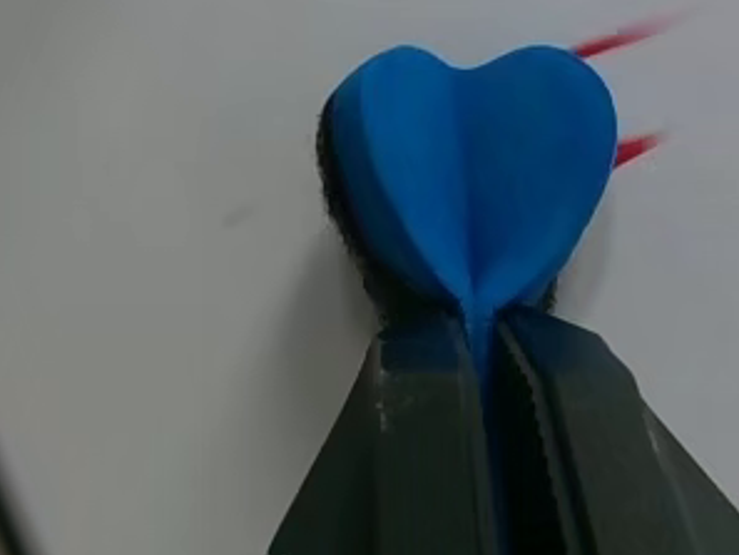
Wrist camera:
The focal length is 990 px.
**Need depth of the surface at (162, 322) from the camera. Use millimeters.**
134 mm

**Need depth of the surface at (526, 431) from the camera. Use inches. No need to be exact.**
3 in

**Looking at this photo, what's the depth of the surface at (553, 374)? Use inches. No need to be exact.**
3 in

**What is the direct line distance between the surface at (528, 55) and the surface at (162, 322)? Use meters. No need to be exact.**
0.06 m

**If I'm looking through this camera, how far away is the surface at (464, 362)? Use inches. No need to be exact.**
3 in

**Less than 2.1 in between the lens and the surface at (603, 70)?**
no

